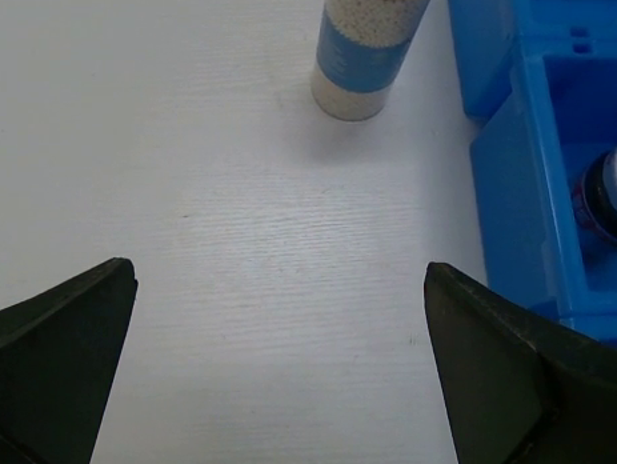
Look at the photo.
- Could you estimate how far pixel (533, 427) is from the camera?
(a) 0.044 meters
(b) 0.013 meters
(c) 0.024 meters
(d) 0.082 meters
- d
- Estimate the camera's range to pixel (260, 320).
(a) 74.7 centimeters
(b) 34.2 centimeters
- b
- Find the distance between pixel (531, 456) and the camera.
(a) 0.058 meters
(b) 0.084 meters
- b
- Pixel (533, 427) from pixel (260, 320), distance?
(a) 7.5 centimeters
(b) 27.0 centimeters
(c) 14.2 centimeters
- b
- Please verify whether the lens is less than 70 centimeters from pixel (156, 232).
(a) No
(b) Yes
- b
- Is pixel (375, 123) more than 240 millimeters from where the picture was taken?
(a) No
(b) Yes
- b
